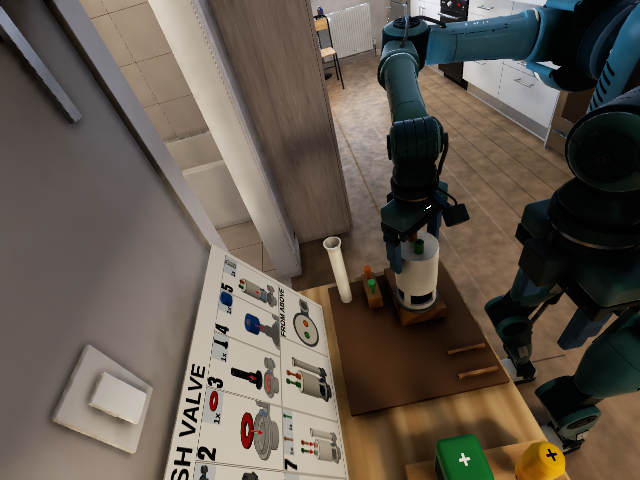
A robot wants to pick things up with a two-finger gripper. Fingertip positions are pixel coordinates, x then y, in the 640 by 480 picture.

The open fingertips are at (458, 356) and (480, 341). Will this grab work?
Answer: No

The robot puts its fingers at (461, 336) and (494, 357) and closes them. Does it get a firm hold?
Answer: Yes

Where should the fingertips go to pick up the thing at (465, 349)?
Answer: [[463, 335], [475, 362]]

